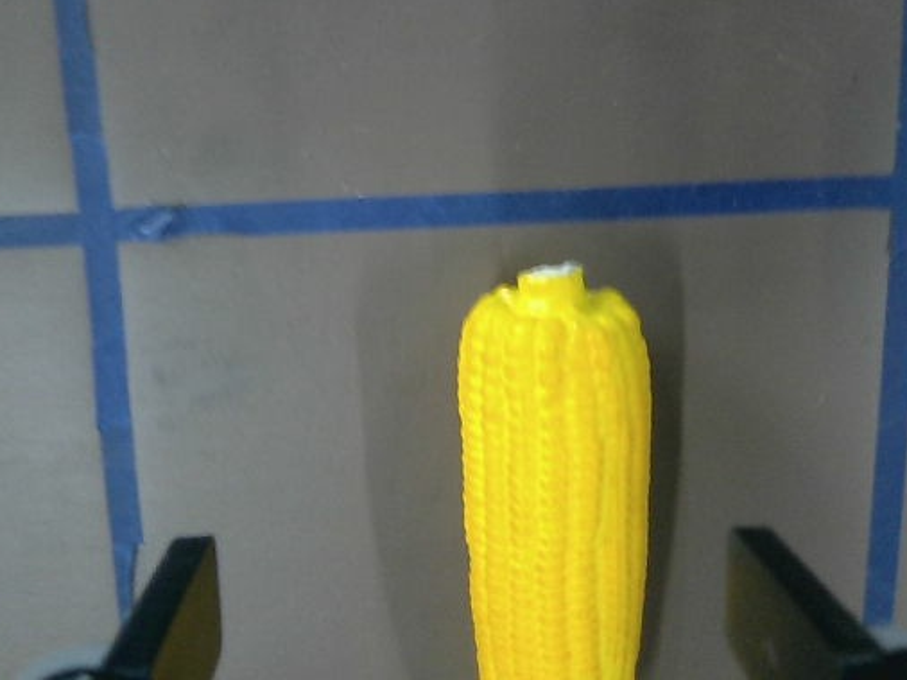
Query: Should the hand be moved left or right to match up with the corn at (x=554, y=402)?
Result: right
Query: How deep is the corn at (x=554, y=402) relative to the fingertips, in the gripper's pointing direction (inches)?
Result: approx. 1.8 inches
